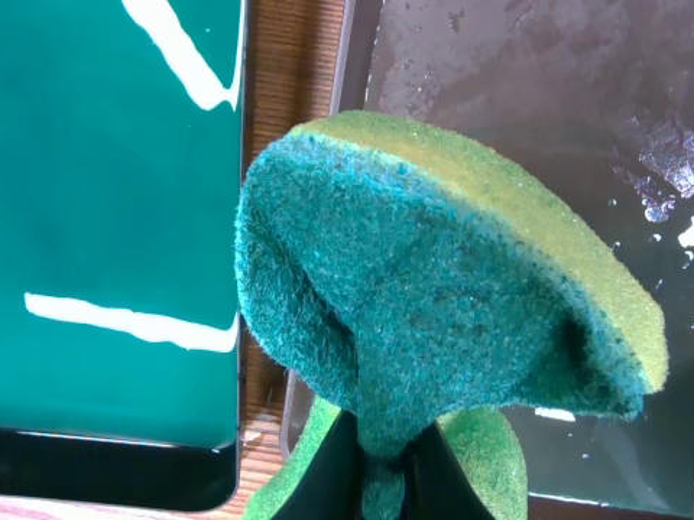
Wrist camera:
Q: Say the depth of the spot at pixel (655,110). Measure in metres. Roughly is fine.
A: 0.19
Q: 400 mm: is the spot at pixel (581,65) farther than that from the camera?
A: no
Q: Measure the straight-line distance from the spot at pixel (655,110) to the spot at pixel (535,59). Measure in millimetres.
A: 57
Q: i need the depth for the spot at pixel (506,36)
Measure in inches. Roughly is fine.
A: 7
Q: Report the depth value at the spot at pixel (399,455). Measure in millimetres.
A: 76
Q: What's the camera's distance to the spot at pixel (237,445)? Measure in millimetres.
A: 254
